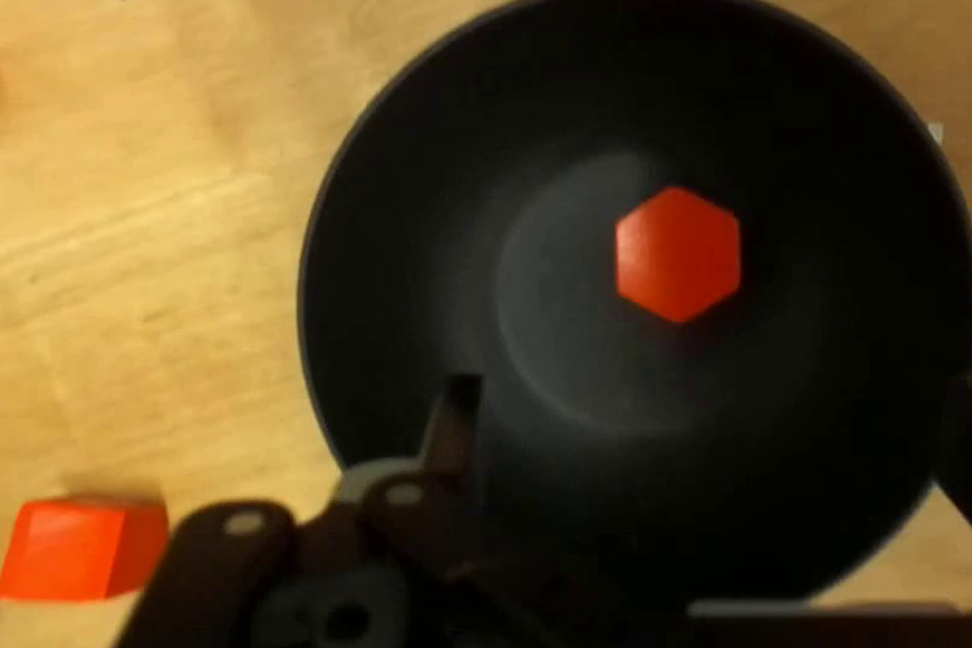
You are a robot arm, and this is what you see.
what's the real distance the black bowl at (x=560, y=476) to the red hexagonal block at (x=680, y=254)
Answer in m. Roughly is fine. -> 0.09 m
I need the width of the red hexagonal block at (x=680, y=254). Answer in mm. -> 34 mm
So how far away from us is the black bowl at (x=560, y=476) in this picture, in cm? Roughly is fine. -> 29 cm
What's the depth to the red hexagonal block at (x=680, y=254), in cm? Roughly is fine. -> 25 cm
